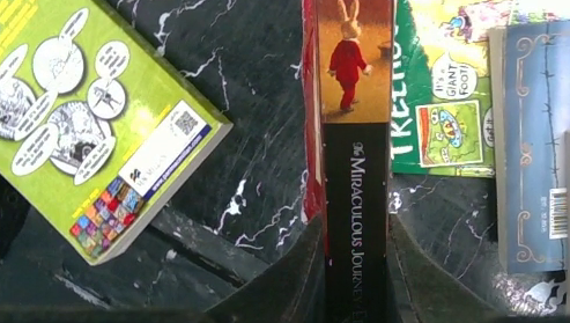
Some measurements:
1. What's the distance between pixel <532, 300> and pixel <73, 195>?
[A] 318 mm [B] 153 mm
[A] 318 mm
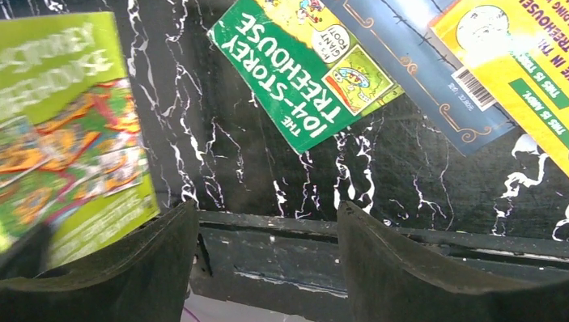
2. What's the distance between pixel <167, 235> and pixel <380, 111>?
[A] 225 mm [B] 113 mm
[A] 225 mm
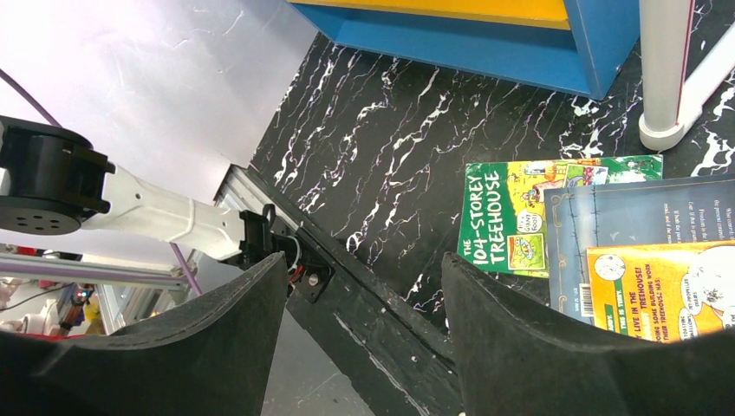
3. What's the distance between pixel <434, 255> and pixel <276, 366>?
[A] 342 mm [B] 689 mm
[A] 342 mm
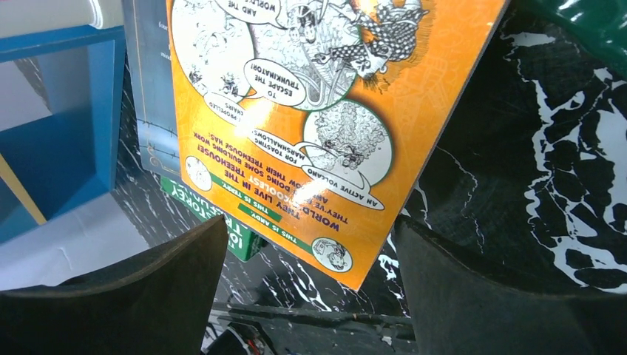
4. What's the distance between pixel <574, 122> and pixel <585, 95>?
10 mm
